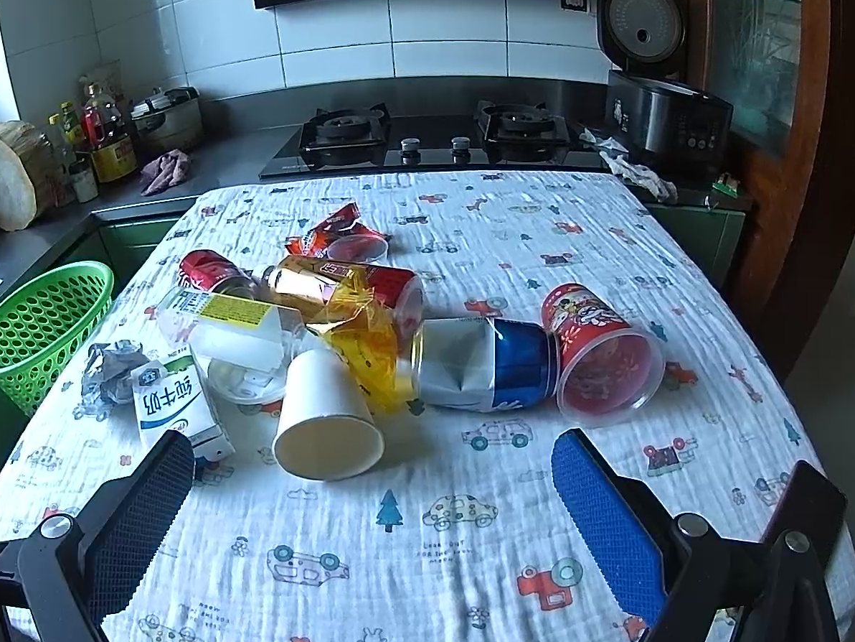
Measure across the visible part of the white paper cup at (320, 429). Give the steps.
Actual span ≈ 9.4 cm
Edge pixels: (289, 365), (345, 478)
Span in pixels = √((345 - 289)² + (478 - 365)²) = 126 px
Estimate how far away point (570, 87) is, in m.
1.068
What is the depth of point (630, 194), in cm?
64.0
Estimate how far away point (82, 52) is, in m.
1.020
